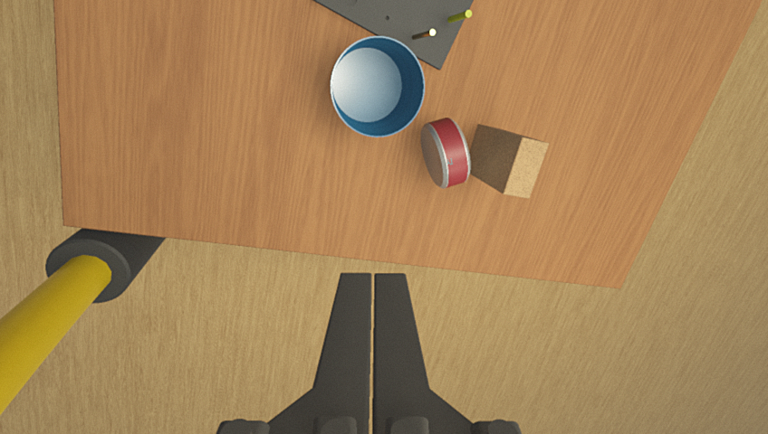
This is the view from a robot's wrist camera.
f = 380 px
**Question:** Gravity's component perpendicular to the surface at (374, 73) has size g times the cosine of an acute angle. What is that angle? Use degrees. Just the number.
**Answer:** 0

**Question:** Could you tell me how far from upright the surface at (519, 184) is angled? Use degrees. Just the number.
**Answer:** 90

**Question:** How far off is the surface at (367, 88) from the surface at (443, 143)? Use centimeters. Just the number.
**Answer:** 12.1

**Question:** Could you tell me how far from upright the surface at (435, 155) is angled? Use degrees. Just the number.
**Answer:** 0

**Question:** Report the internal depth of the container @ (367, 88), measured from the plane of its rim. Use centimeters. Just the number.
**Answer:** 7.1

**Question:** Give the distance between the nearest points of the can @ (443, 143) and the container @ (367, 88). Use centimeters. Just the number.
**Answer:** 2.9

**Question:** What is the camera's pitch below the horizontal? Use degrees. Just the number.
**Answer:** 65

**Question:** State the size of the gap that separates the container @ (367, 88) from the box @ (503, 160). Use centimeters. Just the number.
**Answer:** 10.9

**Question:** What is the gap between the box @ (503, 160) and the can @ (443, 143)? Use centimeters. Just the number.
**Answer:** 2.1

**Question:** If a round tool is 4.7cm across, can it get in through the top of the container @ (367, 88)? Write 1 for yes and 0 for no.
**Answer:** 1

